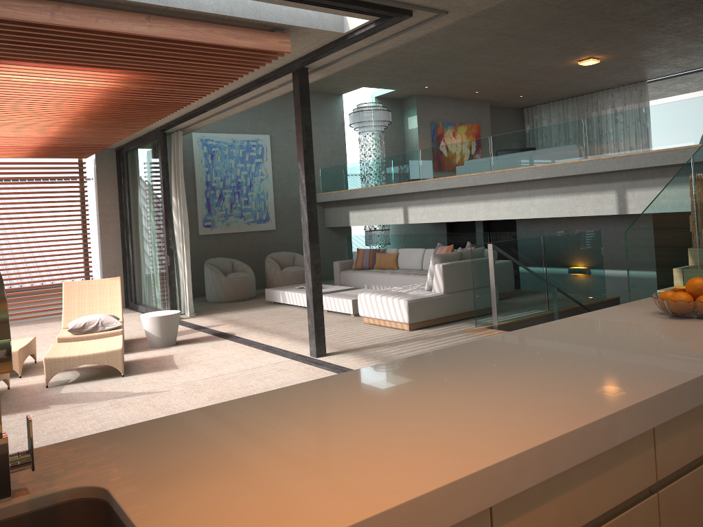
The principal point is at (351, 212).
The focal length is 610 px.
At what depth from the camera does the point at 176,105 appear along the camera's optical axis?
6.75 m

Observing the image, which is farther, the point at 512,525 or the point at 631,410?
the point at 631,410

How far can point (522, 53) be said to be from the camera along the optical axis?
454 inches

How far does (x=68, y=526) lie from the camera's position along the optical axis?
3.88 ft

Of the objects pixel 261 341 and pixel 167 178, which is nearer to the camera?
pixel 261 341

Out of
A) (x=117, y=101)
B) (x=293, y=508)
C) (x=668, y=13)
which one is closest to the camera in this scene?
(x=293, y=508)

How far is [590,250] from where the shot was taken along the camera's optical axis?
338 inches

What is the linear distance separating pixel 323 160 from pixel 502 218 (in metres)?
5.38

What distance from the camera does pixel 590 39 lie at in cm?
1087

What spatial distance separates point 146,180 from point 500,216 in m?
5.76

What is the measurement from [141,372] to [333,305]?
3309 mm

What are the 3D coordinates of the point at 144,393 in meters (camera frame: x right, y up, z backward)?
(-1.80, -1.57, -5.28)

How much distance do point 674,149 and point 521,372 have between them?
639 centimetres

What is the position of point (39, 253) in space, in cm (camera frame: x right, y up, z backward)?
(-733, -96, -1424)

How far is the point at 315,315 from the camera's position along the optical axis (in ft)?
20.1

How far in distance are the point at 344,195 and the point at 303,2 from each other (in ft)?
28.0

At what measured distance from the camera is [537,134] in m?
8.95

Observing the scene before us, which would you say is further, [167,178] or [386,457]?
[167,178]

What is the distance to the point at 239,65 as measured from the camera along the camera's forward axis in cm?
525

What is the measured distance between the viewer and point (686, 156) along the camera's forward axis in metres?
7.04

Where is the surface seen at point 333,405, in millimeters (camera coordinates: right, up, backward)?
(-48, -511, -1609)

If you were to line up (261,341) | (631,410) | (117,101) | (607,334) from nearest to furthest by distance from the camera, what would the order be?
(631,410), (607,334), (117,101), (261,341)

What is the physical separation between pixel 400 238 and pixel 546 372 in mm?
10747
